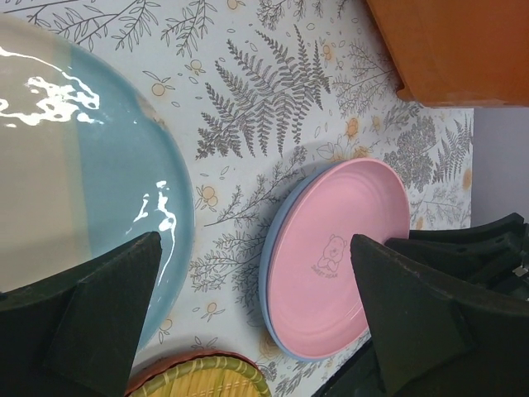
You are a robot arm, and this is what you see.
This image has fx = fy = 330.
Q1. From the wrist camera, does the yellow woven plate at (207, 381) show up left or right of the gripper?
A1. left

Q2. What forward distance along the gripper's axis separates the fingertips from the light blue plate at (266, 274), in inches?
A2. 1.5 in

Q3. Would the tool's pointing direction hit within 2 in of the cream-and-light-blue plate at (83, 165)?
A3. nope

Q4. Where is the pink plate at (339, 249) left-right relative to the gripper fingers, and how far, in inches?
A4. right 3.3 in

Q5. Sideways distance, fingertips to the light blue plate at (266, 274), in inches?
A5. right 0.3 in

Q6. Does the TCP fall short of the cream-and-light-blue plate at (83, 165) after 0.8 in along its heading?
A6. yep

